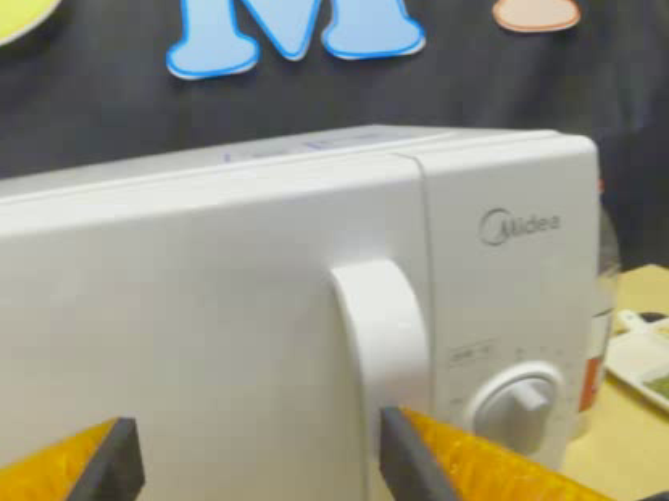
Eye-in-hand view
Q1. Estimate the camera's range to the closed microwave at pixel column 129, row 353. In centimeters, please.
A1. Approximately 15.8 centimeters

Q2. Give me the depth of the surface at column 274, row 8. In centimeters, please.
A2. Approximately 59.0 centimeters

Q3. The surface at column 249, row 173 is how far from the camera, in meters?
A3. Approximately 0.159 meters

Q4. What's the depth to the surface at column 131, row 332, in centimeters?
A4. Approximately 15.6 centimeters

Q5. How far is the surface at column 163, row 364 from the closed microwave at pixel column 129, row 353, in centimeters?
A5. Approximately 1.2 centimeters

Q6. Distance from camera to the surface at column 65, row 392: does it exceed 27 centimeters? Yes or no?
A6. No

